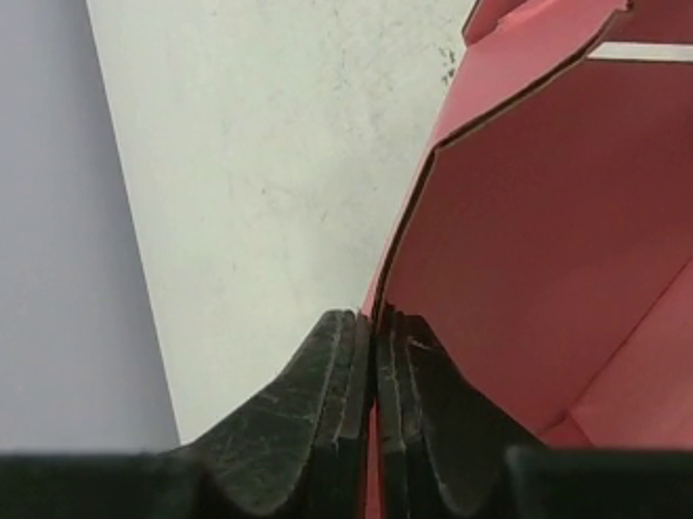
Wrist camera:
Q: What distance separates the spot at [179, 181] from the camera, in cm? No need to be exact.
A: 54 centimeters
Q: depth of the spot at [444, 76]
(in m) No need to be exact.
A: 0.25 meters
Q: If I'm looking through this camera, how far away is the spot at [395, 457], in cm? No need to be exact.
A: 9 centimeters
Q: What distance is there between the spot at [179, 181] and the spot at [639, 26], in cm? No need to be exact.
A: 44 centimeters
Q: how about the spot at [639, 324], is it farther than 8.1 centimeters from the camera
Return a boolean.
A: True
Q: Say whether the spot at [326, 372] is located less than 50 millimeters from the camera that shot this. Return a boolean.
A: False
